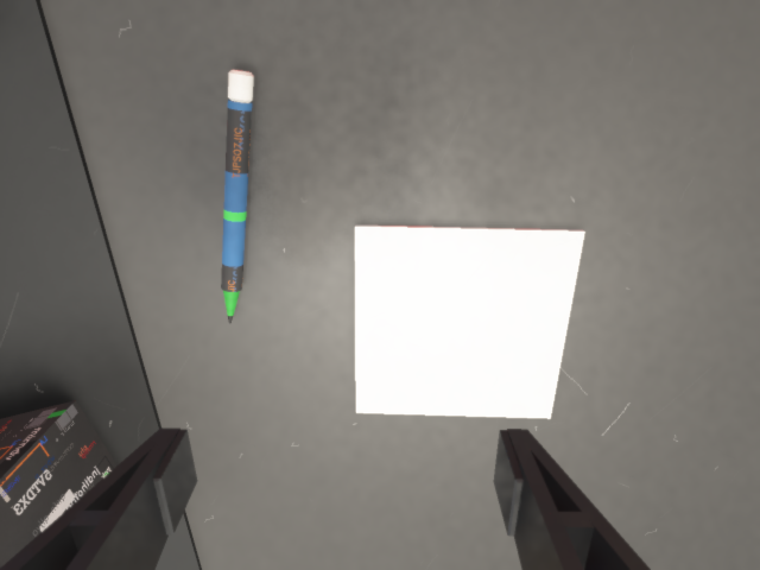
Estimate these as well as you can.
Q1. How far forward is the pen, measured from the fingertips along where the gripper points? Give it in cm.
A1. 8.5

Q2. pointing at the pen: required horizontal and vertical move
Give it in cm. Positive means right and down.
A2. (-4.4, -4.7)

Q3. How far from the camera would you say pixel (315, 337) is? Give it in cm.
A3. 21.4

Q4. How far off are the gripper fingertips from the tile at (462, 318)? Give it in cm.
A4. 9.8

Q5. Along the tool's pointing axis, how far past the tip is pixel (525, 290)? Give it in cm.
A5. 8.8

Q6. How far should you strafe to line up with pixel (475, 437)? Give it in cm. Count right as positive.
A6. 5.3

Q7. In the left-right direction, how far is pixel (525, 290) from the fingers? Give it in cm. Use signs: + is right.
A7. 6.6

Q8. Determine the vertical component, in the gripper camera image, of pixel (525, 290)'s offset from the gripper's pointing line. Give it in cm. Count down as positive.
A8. -0.4

